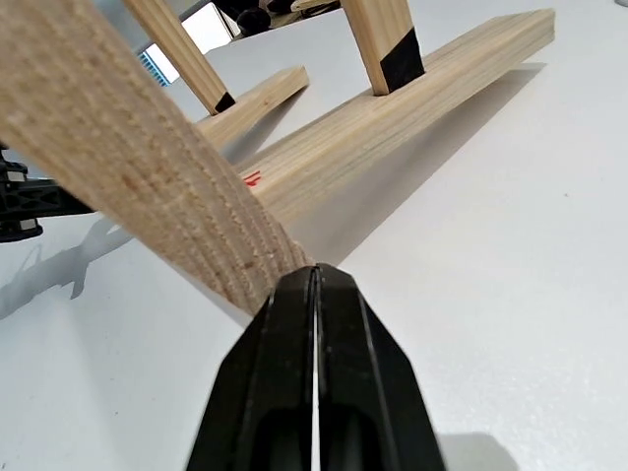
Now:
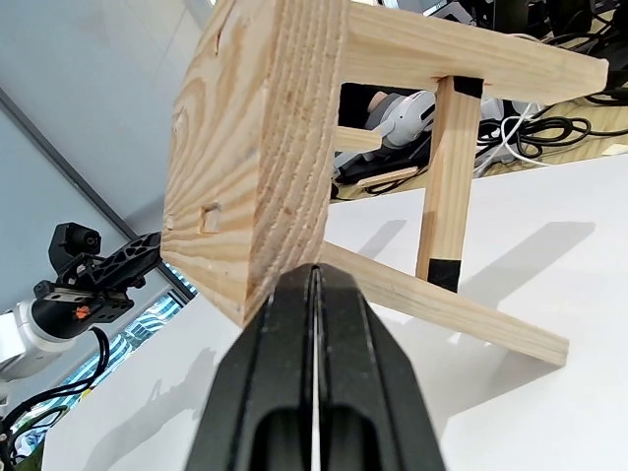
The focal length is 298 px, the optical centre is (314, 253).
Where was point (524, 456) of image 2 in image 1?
[401, 225]
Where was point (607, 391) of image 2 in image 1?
[504, 156]
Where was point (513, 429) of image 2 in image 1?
[396, 203]
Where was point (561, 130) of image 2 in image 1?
out of view
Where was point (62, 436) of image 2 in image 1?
out of view
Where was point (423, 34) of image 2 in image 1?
out of view
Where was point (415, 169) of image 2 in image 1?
out of view
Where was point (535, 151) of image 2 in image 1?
out of view
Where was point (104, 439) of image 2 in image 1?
out of view
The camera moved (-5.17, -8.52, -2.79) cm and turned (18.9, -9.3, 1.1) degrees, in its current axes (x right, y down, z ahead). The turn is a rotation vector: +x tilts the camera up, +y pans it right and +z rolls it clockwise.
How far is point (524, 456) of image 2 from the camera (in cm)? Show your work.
In image 1: (401, 225)
Lens distortion: small
Corrected for the turn = (401, 225) rotated by (-18.9, 9.3, -1.1) degrees = (460, 324)
Shift in y = 324 - 456 = -132 px
Pixels from centre = 324 - 253 = 71 px
Depth = (focal length × move down - pixels from centre × move ahead) / shift = (298 × (-8.52) - 71 × (-2.79)) / (-132) = (-2538.96 - (-198.09)) / (-132) = -2340.87 / (-132) = 17.7 cm
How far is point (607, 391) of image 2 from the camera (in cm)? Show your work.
In image 1: (504, 156)
Lens distortion: small
Corrected for the turn = (504, 156) rotated by (-18.9, 9.3, -1.1) degrees = (566, 248)
Shift in y = 248 - 391 = -143 px
Pixels from centre = 248 - 253 = -5 px
Depth = (focal length × move down - pixels from centre × move ahead) / shift = (298 × (-8.52) - (-5) × (-2.79)) / (-143) = (-2538.96 - 13.95) / (-143) = -2552.91 / (-143) = 17.9 cm
